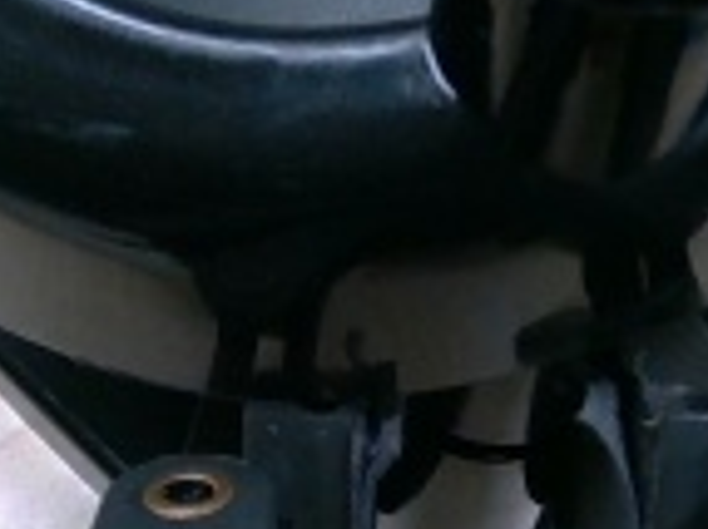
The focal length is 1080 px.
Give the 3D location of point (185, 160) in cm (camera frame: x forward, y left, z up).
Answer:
(6.6, 1.0, 0.6)

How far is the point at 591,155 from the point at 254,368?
29mm

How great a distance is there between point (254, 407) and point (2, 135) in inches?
1.04

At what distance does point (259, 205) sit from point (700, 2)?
28 mm

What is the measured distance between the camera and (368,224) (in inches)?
2.62

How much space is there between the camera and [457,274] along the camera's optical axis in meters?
0.07

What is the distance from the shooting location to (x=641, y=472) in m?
0.07

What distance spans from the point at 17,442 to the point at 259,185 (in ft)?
0.37

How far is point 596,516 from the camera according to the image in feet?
0.27

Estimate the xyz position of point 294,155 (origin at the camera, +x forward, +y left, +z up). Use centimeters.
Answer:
(6.6, 0.4, 0.7)

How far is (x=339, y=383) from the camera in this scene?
0.256ft

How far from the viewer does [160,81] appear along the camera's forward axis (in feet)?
0.22

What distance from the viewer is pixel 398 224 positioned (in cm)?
6.7

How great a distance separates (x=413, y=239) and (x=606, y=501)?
28 millimetres

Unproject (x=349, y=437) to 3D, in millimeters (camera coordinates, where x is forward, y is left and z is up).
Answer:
(77, 0, -12)

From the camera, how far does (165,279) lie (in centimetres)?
7.0

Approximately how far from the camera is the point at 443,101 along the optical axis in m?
0.07
